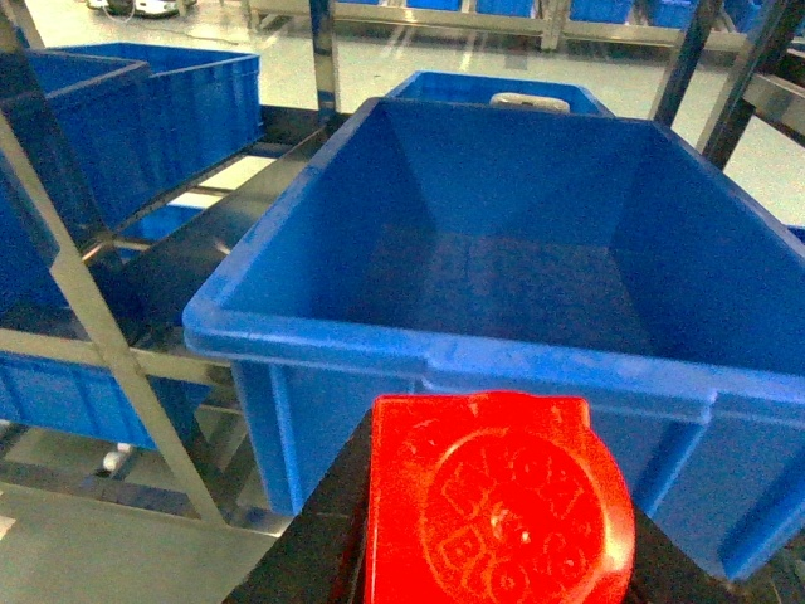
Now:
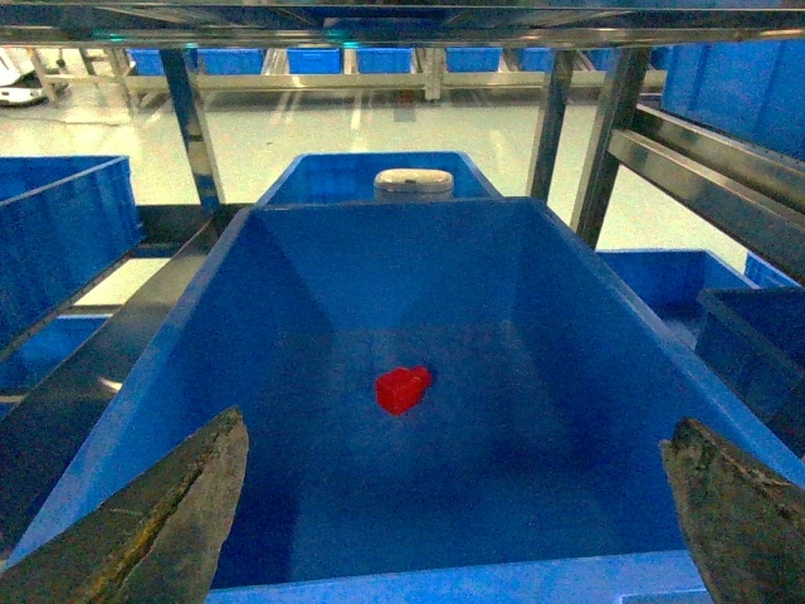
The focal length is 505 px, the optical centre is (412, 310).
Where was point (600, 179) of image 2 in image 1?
[726, 131]
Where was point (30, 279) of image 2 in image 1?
[172, 149]
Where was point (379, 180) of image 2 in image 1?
[495, 100]
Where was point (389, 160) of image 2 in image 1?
[505, 86]
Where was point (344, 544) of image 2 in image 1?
hidden
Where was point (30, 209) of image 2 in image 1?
[179, 85]
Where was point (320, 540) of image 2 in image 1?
hidden
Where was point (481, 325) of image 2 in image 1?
[577, 247]
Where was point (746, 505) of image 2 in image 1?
on the gripper
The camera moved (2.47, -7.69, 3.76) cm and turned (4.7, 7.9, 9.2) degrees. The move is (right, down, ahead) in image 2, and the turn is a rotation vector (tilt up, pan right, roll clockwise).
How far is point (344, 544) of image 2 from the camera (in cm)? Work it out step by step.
In image 1: hidden, so can't triangulate
Depth by eye ≈ 40.0 cm
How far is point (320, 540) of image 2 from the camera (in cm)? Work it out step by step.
In image 1: hidden, so can't triangulate
Depth by eye ≈ 40.3 cm
